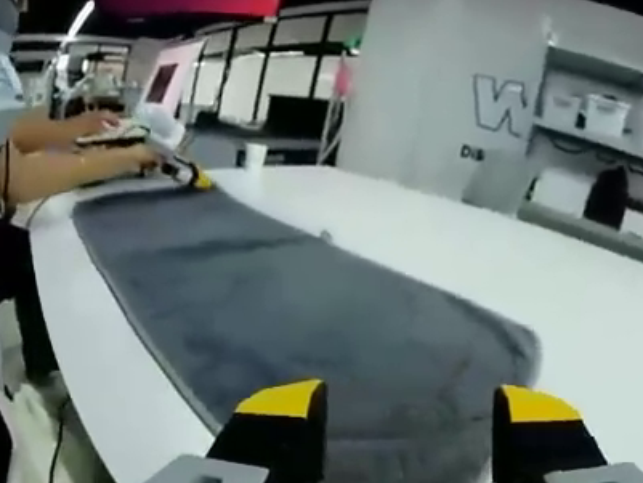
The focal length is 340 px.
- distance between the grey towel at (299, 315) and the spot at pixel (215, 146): 248.5 cm
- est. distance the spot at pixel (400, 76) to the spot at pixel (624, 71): 188.4 cm
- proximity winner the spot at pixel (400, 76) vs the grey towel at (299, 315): The grey towel at (299, 315)
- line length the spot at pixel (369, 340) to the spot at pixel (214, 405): 15.7 cm
